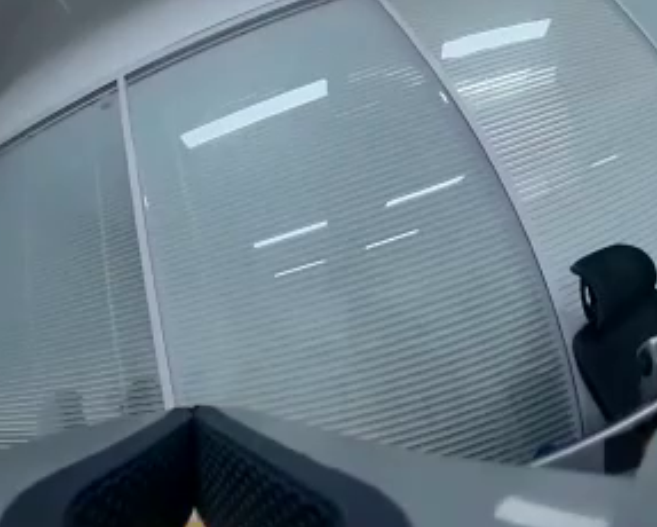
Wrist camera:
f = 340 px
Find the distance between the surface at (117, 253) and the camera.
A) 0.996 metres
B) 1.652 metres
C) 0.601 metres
A)
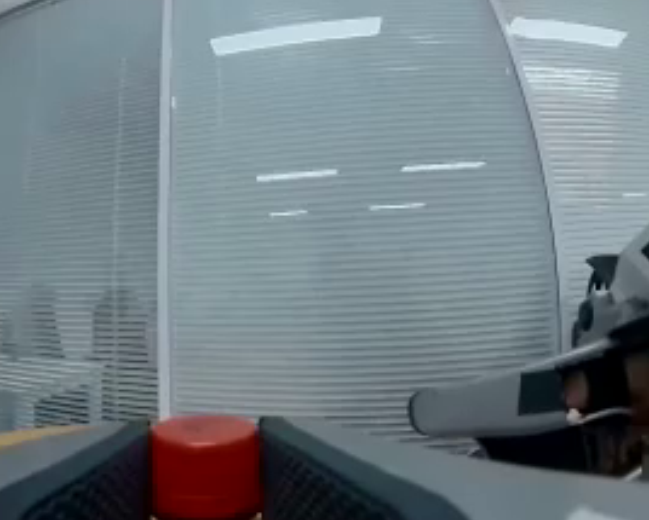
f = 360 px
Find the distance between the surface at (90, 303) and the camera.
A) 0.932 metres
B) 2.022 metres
A)
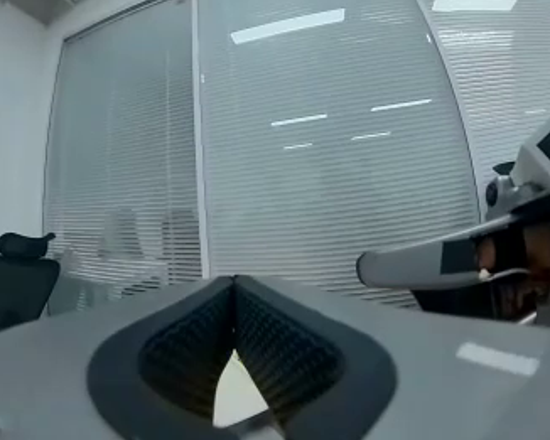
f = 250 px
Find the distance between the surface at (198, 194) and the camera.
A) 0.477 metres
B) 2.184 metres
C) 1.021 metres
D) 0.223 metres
C)
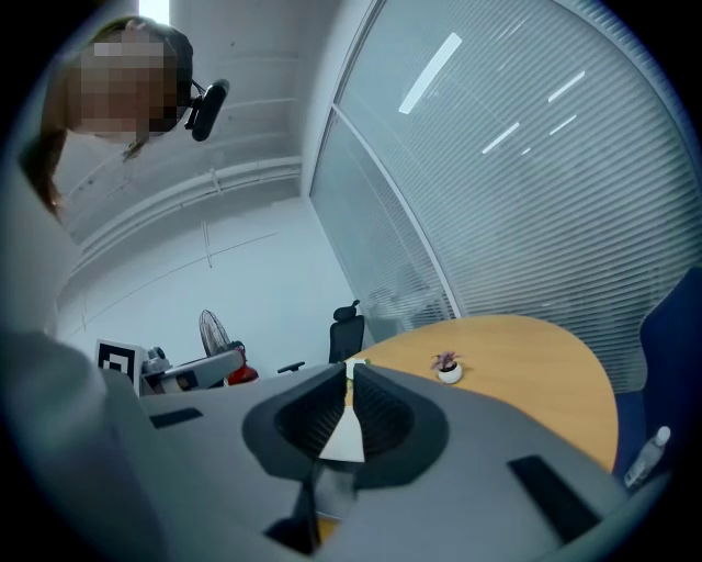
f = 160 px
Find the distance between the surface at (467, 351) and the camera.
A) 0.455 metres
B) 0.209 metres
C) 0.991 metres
A)
